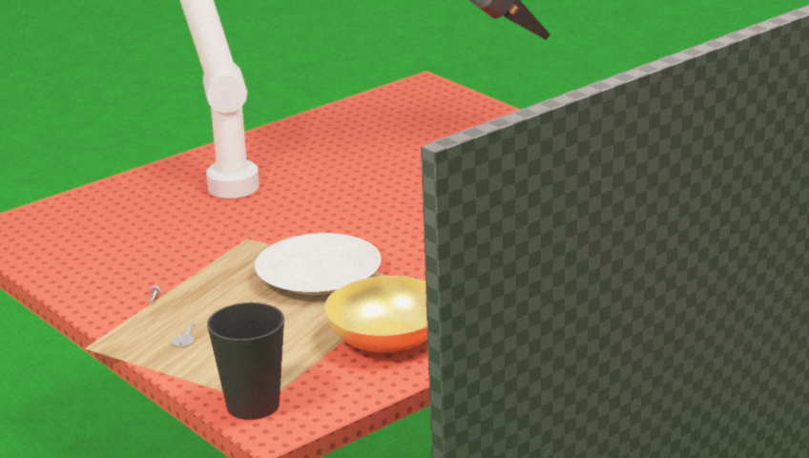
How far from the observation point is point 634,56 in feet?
15.676

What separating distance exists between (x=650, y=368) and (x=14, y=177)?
8.820 feet

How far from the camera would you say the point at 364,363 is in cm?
215.7

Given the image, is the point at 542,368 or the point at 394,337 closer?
the point at 542,368

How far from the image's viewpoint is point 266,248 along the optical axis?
2.389 meters

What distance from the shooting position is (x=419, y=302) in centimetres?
224.2

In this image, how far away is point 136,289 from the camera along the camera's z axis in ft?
7.705

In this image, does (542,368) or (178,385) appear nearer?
(542,368)

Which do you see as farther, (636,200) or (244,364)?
(244,364)

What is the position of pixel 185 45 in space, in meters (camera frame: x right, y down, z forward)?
(-0.613, -0.514, 4.984)

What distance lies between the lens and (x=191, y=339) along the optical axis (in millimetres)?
2218

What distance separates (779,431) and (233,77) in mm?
943

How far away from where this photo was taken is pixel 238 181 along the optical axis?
8.442ft

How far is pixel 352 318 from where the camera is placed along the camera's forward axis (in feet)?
7.320

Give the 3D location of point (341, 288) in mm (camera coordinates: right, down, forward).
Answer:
(-79, 75, 2229)

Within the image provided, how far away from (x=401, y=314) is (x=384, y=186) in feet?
1.321

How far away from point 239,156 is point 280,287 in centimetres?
35.0
